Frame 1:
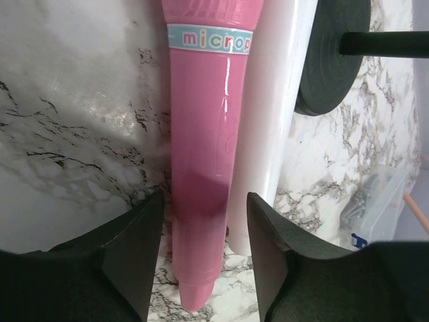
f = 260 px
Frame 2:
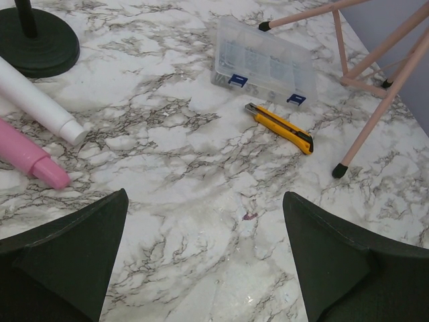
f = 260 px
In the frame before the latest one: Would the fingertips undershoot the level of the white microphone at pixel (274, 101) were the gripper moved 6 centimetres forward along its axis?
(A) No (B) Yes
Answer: A
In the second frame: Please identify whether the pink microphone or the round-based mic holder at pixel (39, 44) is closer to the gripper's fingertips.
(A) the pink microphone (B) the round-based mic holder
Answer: A
